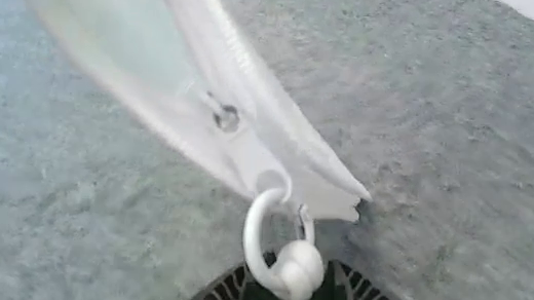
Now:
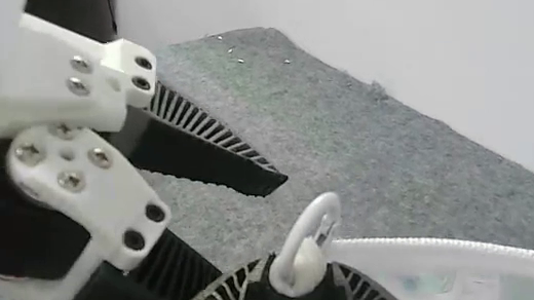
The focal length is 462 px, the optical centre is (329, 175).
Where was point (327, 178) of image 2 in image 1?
[362, 89]
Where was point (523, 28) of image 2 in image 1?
out of view
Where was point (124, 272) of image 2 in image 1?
moved
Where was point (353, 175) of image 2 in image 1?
[395, 82]
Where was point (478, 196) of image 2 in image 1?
out of view
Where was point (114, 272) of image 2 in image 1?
moved
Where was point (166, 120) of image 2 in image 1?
moved
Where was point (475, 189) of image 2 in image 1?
out of view
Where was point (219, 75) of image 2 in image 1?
out of view
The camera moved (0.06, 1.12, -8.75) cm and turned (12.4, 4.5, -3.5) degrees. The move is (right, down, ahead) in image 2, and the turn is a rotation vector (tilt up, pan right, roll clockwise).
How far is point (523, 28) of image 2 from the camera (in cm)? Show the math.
In image 1: out of view, so can't triangulate
Depth by eye ≈ 50.8 cm
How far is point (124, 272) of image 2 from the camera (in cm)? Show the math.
In image 1: it moved, so can't triangulate
Depth by eye ≈ 12.2 cm
